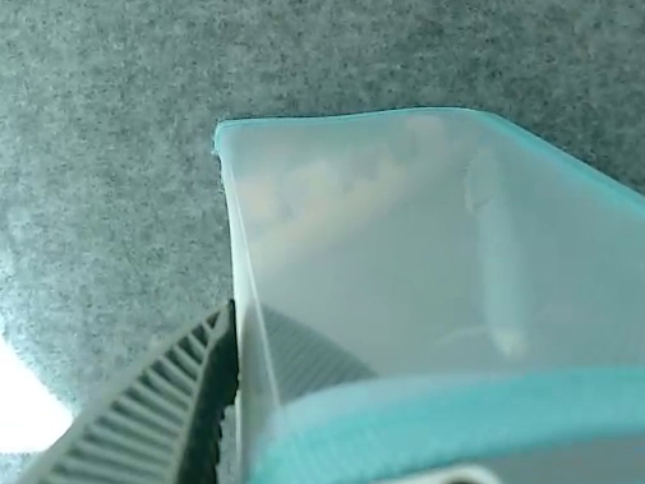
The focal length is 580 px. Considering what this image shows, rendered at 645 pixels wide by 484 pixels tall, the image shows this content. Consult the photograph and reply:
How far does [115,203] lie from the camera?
0.854ft

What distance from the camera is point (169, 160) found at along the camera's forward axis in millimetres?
260

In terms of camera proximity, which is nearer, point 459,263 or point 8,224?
point 459,263

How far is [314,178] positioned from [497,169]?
6.2 centimetres

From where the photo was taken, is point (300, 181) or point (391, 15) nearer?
point (300, 181)

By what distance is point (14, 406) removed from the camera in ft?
0.852

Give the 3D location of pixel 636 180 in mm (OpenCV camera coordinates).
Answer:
(137, -27, 256)

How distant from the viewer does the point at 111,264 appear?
260 mm

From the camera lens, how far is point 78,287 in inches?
10.24

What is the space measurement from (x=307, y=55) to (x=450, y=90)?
0.215ft

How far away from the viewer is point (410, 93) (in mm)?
258

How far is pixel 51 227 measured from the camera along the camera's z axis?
0.261m

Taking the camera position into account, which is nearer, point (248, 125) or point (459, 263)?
point (459, 263)

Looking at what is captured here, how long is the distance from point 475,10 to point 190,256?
16.7 centimetres

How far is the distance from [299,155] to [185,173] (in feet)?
0.261

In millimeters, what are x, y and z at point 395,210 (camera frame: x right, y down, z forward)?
(25, -11, 198)

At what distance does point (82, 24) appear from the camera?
0.262 m

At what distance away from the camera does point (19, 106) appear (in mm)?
262

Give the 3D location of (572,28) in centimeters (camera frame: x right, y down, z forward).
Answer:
(10.9, -9.3, 25.8)

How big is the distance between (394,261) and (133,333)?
0.132 meters

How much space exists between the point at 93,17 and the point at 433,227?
18.4 cm
